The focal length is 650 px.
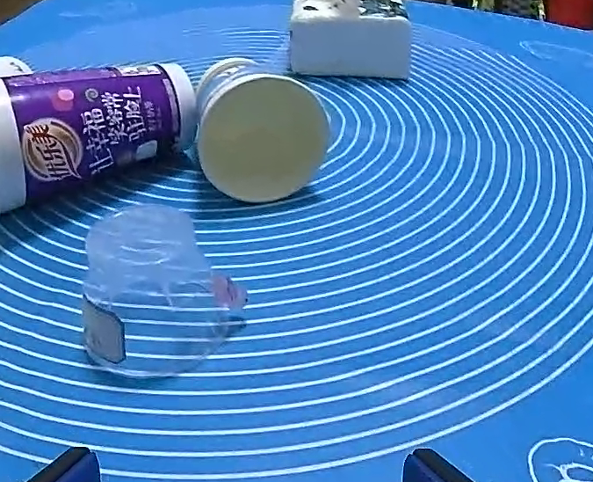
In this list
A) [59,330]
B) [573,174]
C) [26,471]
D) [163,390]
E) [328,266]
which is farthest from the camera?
[573,174]

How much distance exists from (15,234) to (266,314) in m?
0.15

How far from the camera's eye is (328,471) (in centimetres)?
21.7

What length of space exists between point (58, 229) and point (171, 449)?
0.16 m

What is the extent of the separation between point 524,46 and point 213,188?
366 millimetres

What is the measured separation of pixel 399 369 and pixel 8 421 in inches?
6.11

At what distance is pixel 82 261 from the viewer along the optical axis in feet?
1.02

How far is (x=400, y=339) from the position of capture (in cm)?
26.9

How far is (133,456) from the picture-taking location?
0.718 feet

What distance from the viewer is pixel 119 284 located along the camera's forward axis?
237 mm

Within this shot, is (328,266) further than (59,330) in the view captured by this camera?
Yes

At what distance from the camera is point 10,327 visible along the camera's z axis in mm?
272

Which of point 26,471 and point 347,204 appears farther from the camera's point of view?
point 347,204

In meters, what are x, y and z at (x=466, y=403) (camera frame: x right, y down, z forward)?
(0.066, 0.061, 0.241)

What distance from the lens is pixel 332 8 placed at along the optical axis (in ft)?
1.54

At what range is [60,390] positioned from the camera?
0.800 feet

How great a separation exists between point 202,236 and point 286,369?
0.10 metres

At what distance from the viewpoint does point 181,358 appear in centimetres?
25.8

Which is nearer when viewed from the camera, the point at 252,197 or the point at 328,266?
the point at 328,266

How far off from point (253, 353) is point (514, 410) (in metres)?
0.11

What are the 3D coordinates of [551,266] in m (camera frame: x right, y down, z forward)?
(0.126, 0.010, 0.309)

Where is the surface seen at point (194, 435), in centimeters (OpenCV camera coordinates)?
(-3.7, 7.0, 22.8)

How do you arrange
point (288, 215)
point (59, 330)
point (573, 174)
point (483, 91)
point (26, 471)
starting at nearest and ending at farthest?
point (26, 471)
point (59, 330)
point (288, 215)
point (573, 174)
point (483, 91)
